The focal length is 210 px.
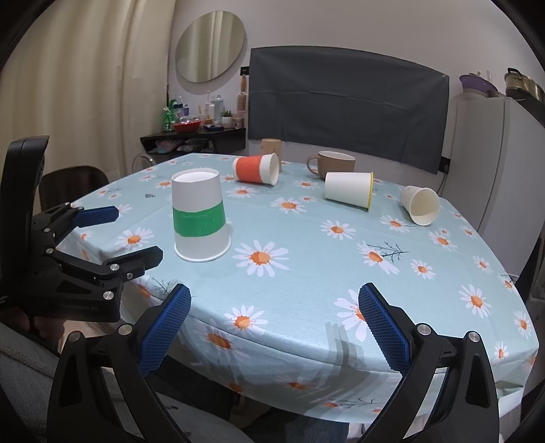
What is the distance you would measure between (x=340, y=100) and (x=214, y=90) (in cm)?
79.8

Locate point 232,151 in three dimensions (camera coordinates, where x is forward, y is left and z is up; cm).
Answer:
(114.2, 22.4, 43.4)

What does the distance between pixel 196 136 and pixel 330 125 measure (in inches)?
29.14

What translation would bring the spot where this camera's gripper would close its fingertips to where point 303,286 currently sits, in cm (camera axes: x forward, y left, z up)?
(7.5, -3.1, -2.4)

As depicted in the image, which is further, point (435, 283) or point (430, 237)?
point (430, 237)

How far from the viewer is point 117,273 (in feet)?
0.354

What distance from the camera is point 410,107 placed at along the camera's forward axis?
79.4 centimetres

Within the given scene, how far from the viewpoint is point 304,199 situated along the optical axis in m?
0.403

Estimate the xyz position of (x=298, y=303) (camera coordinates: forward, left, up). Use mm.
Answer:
(186, -25, -71)

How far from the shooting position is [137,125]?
1063 mm

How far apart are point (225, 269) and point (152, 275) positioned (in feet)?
0.272

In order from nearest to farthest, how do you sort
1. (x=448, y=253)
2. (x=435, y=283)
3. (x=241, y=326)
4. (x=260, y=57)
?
(x=241, y=326) → (x=435, y=283) → (x=448, y=253) → (x=260, y=57)

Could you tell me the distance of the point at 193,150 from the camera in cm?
111.2

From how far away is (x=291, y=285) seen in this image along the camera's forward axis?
20.5cm

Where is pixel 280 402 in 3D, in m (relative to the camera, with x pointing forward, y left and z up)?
(0.213, -0.012, -0.242)

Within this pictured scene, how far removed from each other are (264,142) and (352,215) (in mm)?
306

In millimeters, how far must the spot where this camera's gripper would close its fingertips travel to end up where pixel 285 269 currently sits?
98

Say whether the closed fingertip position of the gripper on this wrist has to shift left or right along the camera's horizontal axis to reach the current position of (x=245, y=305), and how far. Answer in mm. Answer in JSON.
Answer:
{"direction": "left", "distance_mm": 25}

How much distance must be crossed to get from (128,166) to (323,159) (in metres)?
1.225

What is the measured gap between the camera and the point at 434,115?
0.750 metres

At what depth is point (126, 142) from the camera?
1.012 meters

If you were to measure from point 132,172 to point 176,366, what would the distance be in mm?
1254

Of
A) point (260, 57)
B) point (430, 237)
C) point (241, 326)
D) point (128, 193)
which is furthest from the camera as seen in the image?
point (260, 57)

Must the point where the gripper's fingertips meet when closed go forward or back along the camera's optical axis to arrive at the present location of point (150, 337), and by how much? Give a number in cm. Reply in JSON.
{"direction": "back", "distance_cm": 6.6}

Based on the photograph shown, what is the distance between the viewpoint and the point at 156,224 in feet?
0.950

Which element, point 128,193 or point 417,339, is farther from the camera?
point 128,193

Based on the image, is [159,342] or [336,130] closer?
[159,342]
